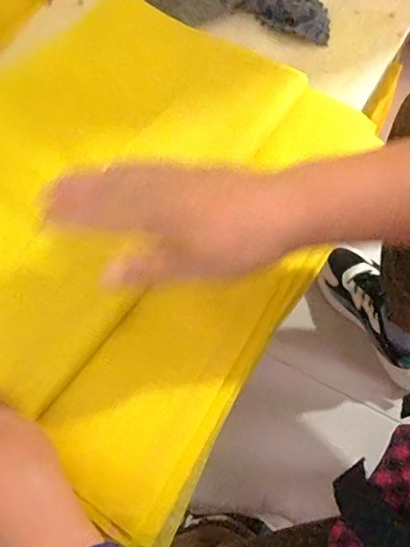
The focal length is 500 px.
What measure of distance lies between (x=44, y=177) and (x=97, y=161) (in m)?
0.045

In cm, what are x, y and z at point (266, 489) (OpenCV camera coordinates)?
(9.3, 31.1, 73.2)

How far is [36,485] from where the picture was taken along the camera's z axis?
1.060ft

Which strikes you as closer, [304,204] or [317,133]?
[304,204]

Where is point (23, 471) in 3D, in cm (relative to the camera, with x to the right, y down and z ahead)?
(-10.7, 12.0, 32.9)

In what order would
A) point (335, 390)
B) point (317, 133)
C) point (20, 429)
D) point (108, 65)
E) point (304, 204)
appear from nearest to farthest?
point (304, 204) → point (20, 429) → point (317, 133) → point (108, 65) → point (335, 390)

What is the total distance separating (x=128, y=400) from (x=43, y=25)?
392mm

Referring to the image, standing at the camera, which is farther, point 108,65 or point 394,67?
point 394,67

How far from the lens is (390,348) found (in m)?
0.686

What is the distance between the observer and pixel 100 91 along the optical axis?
1.520ft

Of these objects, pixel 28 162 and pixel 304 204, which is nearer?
pixel 304 204

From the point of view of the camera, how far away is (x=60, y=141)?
0.444m

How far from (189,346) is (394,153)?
0.192m

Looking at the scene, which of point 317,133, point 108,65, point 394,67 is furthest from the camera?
point 394,67

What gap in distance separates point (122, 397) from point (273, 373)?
0.461 m

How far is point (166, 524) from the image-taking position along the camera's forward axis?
1.117 feet

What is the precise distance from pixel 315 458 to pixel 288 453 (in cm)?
4.0

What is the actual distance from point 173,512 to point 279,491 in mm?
436

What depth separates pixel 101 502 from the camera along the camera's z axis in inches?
13.80

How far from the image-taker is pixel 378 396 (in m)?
0.747

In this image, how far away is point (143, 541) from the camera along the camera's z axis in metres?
0.339

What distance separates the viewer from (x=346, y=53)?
0.471 metres

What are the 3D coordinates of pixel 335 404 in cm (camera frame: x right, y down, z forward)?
(20.5, 20.3, 76.3)
